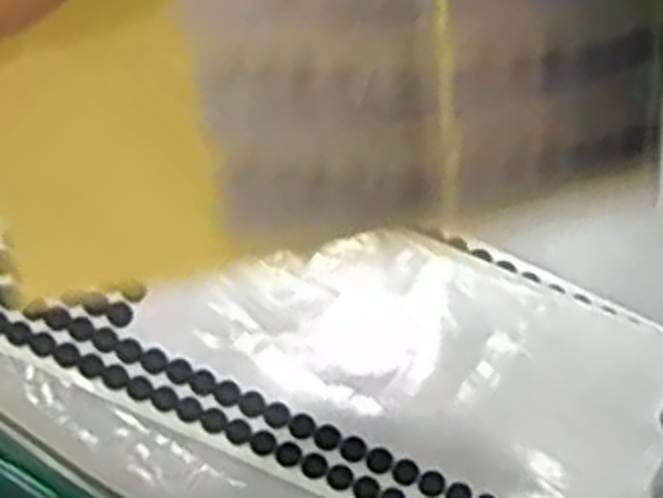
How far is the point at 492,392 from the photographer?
0.431 metres

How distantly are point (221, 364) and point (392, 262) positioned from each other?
0.077 m

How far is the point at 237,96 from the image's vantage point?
0.873 ft

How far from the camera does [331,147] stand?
10.62 inches

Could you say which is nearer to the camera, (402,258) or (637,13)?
(637,13)

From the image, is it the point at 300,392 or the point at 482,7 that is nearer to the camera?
the point at 482,7

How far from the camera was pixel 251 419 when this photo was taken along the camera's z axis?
446 millimetres

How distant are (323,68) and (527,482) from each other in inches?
8.51

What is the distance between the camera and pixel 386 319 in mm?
447

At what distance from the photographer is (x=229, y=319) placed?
45.9cm

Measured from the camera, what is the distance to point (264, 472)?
0.438 metres

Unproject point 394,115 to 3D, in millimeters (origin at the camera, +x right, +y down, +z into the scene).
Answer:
(15, -29, 262)

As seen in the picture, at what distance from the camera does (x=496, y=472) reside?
1.382ft

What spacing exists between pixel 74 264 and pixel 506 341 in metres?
0.186

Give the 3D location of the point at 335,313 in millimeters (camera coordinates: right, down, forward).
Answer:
(3, 25, 451)

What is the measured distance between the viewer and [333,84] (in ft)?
0.849

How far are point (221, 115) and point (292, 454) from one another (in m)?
0.200

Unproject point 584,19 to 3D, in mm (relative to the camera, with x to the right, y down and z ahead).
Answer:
(55, -50, 252)

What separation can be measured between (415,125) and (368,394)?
0.194m

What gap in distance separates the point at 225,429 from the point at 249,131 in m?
0.202
